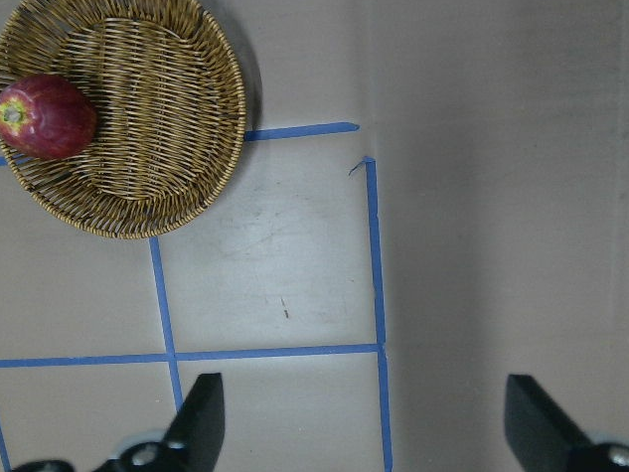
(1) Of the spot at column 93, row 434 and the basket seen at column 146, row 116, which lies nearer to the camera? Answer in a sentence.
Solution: Depth-wise, of the spot at column 93, row 434 and the basket seen at column 146, row 116, the nearer is the basket seen at column 146, row 116.
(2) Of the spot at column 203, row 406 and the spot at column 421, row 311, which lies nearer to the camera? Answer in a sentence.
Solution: Depth-wise, of the spot at column 203, row 406 and the spot at column 421, row 311, the nearer is the spot at column 203, row 406.
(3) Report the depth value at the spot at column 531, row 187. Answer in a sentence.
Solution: The z-distance from the camera to the spot at column 531, row 187 is 45.1 cm.
